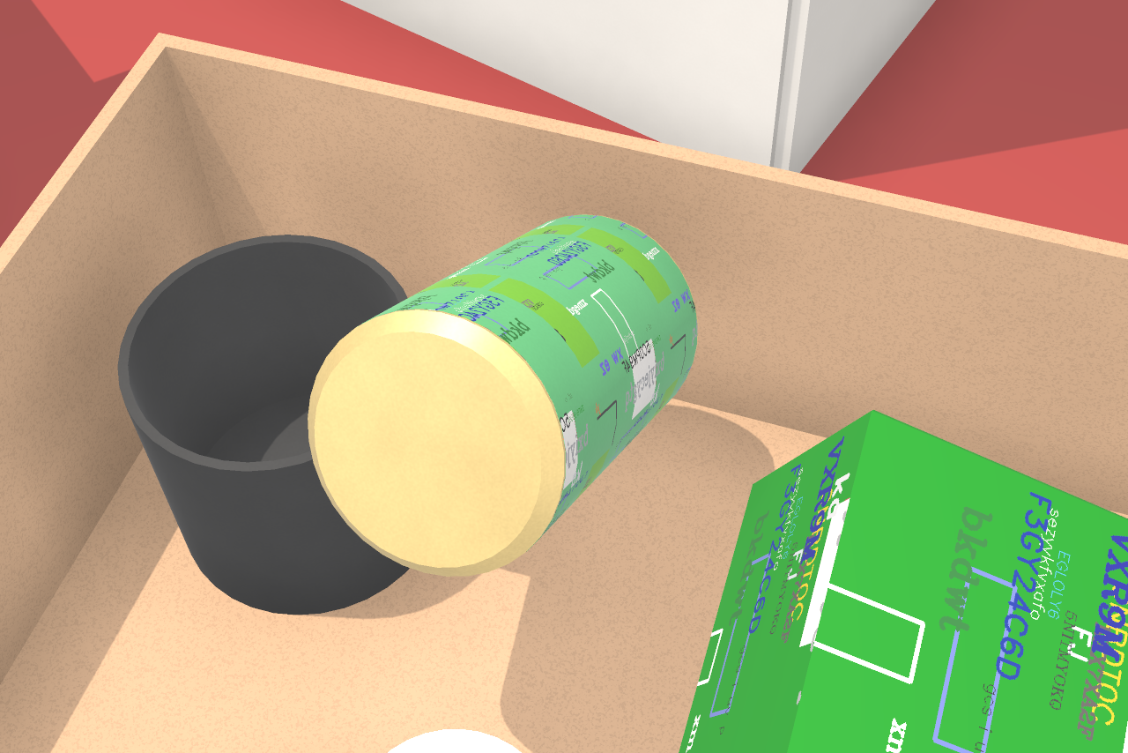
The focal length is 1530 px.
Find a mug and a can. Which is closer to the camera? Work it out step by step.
Mug: pixel (248, 401), depth ≈ 52.8 cm
Can: pixel (500, 393), depth ≈ 34.4 cm
Depths: 34.4 < 52.8
Closer to the camera: can
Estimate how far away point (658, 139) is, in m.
0.616
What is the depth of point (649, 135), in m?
0.617
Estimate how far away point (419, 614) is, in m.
0.489
